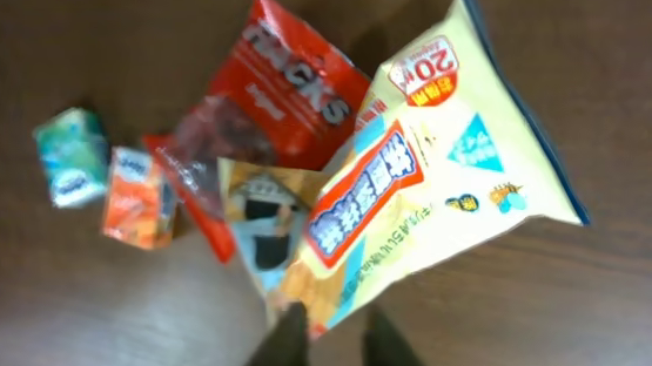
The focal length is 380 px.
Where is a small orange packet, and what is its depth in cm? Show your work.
Pixel: (142, 201)
Opposite edges: (109, 194), (176, 204)
Span in the image = sqrt((176 - 109)^2 + (204 - 194)^2) = 68 px
Physical span ≈ 5.3 cm
Depth = focal length * physical span / span in the image = 380 * 5.3 / 68 = 29.6 cm
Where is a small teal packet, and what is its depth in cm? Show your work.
Pixel: (72, 143)
Opposite edges: (62, 111), (87, 202)
Span in the image = sqrt((87 - 62)^2 + (202 - 111)^2) = 94 px
Physical span ≈ 8.2 cm
Depth = focal length * physical span / span in the image = 380 * 8.2 / 94 = 33.1 cm
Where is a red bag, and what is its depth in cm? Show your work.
Pixel: (273, 117)
Opposite edges: (184, 204), (322, 38)
Span in the image = sqrt((322 - 184)^2 + (204 - 38)^2) = 216 px
Physical span ≈ 15.4 cm
Depth = focal length * physical span / span in the image = 380 * 15.4 / 216 = 27.1 cm
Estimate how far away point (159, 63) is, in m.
0.328
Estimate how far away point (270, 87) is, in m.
0.256
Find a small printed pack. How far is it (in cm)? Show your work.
Pixel: (443, 173)
Opposite edges: (241, 253), (526, 106)
Span in the image = sqrt((526 - 241)^2 + (253 - 106)^2) = 321 px
Physical span ≈ 17.2 cm
Depth = focal length * physical span / span in the image = 380 * 17.2 / 321 = 20.4 cm
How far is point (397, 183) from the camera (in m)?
0.218
